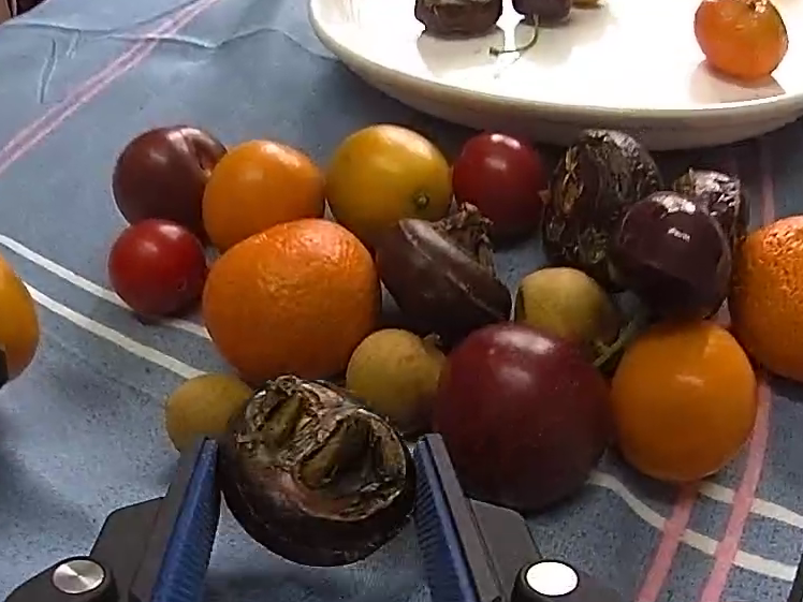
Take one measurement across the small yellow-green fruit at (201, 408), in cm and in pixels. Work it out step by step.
Physical size ≈ 2.3 cm
Opposite edges: (166, 424), (249, 387)
Apparent size = sqrt((249 - 166)^2 + (424 - 387)^2) = 91 px
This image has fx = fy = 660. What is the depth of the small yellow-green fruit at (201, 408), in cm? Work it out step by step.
Depth = focal length * physical size / apparent size = 660 * 2.3 / 91 = 16.7 cm
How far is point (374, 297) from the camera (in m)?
0.162
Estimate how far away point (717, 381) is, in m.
0.118
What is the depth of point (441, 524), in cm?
9.2
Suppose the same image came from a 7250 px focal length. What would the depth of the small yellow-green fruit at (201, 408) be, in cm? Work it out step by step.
Depth = focal length * physical size / apparent size = 7250 * 2.3 / 91 = 183.2 cm
